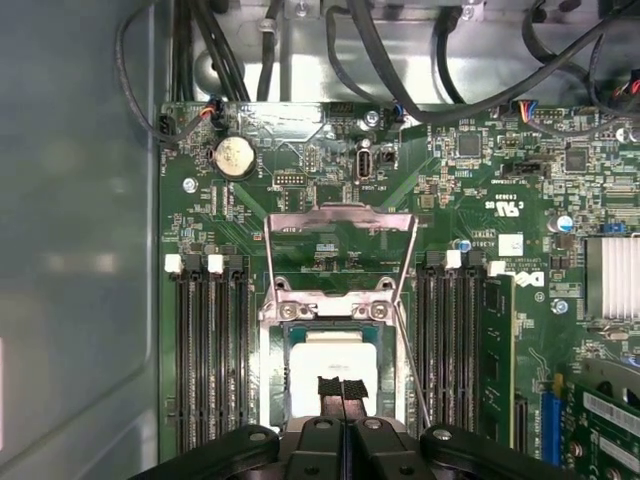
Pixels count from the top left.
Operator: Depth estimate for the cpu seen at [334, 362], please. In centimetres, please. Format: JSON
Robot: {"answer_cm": 20}
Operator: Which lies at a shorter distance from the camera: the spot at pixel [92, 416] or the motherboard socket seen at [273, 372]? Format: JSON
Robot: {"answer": "spot at pixel [92, 416]"}
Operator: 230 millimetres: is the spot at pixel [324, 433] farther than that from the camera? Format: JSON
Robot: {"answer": false}
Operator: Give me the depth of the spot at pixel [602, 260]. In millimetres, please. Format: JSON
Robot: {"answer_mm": 201}
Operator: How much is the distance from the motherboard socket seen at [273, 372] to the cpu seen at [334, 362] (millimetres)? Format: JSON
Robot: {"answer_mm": 33}
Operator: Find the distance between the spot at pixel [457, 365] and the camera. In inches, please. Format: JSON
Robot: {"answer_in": 8}
